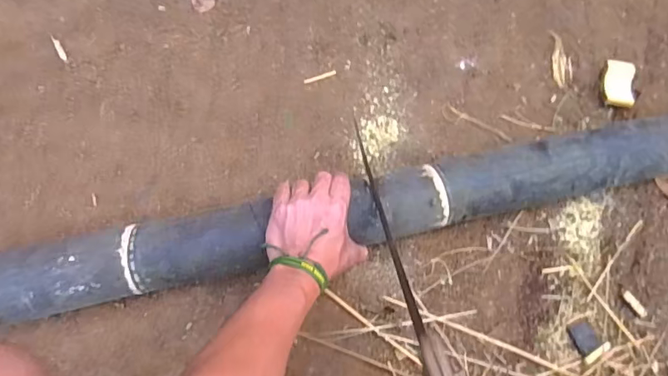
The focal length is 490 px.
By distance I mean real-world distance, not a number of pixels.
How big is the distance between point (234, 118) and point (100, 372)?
1.162 feet

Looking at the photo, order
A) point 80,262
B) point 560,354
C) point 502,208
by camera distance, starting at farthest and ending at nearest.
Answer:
point 560,354, point 502,208, point 80,262

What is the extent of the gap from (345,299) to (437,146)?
23.7 centimetres

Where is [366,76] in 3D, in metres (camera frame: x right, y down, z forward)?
(0.044, -0.146, 0.650)

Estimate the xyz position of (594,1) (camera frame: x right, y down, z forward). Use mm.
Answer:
(364, -259, 678)

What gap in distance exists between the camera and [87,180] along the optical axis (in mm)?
611

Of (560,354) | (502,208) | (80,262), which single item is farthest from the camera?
(560,354)

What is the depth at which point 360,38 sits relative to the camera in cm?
64.9

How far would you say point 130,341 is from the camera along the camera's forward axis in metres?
0.601

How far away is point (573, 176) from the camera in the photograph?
586 millimetres

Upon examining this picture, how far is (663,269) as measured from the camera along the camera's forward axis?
66.0 centimetres

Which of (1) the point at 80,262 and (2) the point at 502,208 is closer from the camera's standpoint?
(1) the point at 80,262

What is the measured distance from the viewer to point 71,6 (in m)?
0.622

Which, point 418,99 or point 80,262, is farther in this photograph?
point 418,99

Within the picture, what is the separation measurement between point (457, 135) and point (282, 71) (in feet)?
0.804

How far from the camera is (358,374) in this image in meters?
0.621

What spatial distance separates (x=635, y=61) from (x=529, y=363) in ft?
1.481

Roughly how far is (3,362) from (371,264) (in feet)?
1.442

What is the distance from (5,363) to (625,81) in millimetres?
739

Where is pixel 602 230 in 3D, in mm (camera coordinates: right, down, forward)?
(377, 60, 661)

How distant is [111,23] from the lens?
62.6cm

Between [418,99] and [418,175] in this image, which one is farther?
[418,99]

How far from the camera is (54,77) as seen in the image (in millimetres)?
614
